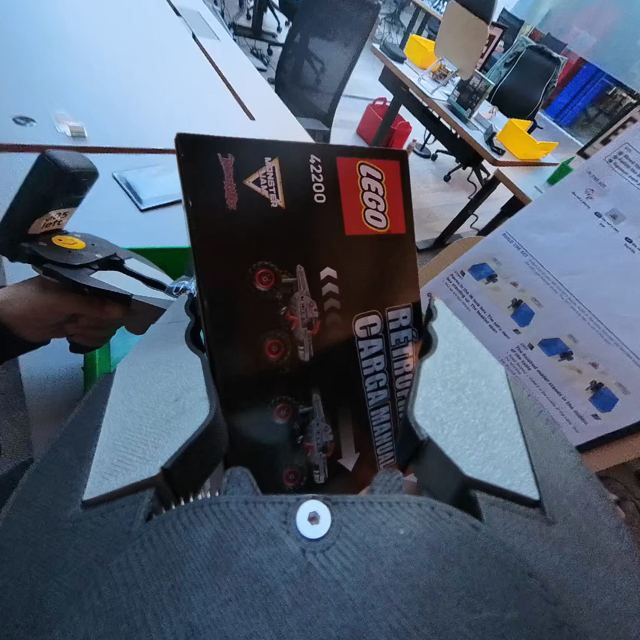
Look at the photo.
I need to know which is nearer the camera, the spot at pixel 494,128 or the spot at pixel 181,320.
spot at pixel 181,320
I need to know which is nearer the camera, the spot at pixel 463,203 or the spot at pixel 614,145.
spot at pixel 614,145
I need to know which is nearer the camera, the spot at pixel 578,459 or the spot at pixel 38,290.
spot at pixel 578,459
